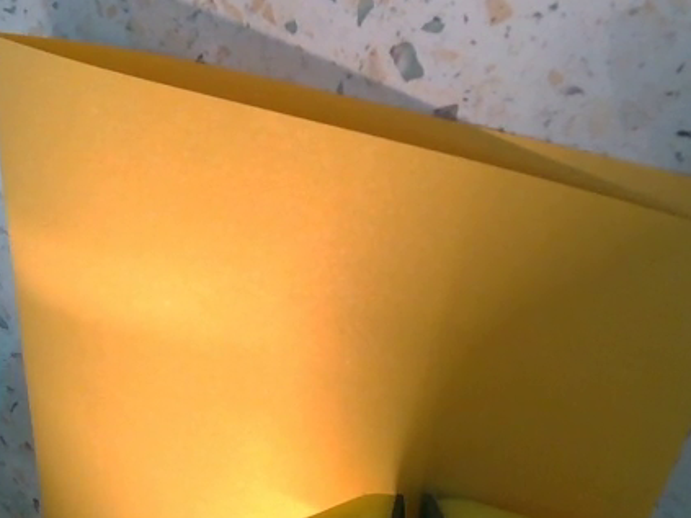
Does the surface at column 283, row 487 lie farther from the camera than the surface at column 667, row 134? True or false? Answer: true
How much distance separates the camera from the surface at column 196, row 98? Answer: 3 inches
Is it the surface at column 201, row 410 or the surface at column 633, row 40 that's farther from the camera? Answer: the surface at column 201, row 410
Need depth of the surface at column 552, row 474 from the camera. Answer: 3 inches
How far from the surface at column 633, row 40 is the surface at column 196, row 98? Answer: 2 inches
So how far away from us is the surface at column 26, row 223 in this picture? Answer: 4 inches
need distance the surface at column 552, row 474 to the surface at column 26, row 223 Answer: 4 inches
